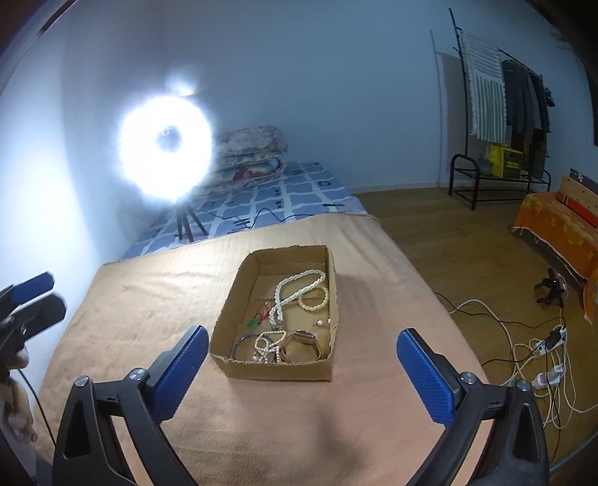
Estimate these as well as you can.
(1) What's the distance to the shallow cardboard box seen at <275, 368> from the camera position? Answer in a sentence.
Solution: As far as I can tell, the shallow cardboard box seen at <275, 368> is 26.0 centimeters from the camera.
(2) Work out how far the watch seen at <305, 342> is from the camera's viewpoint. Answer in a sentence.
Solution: From the viewpoint of this photo, the watch seen at <305, 342> is 33.0 centimeters away.
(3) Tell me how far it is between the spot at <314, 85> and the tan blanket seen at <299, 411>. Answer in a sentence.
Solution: The distance separating the spot at <314, 85> and the tan blanket seen at <299, 411> is roughly 180.4 centimeters.
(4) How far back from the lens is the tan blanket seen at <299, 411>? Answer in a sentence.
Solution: From the lens, the tan blanket seen at <299, 411> is about 25.5 centimeters away.
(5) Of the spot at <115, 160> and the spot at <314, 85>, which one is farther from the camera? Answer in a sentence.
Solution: When the spot at <314, 85> and the spot at <115, 160> are compared by camera distance, the farther is the spot at <314, 85>.
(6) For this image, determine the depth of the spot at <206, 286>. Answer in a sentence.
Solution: The camera's distance to the spot at <206, 286> comes out to 50.2 centimeters.
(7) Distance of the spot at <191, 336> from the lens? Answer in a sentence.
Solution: The camera sees the spot at <191, 336> at a depth of 9.5 centimeters.
